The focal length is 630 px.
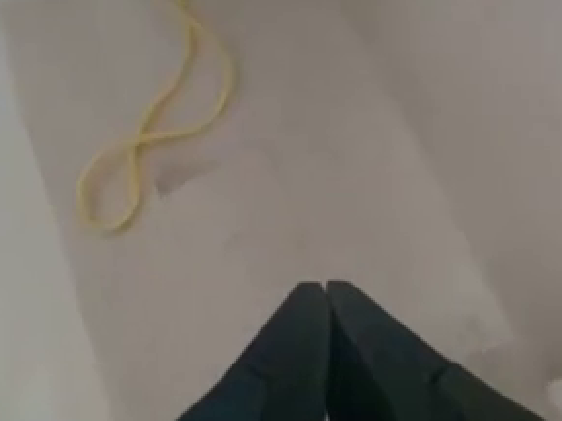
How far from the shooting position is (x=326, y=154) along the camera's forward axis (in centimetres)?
22.7

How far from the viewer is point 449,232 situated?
8.22 inches

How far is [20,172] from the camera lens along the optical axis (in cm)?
26.8

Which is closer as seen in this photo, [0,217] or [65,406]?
[65,406]

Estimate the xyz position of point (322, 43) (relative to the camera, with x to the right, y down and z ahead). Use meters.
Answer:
(0.015, -0.062, 0.238)

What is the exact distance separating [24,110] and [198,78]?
3.29 inches

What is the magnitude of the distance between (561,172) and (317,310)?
0.136m

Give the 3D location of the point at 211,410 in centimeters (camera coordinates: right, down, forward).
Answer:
(-0.7, 2.0, 6.5)

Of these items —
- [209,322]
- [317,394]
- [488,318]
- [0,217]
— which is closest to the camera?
[317,394]

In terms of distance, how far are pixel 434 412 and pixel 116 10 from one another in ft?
0.809

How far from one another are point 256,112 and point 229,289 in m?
0.067

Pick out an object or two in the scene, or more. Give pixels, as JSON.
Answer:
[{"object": "thin yellow rubber band", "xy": [190, 55]}]

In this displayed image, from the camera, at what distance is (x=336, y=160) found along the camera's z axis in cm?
22.6

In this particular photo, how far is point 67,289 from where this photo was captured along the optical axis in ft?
0.814

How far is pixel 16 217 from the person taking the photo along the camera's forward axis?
263 millimetres

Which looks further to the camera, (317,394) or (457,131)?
(457,131)

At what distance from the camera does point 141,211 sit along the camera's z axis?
9.66 inches

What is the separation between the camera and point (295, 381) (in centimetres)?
7.2
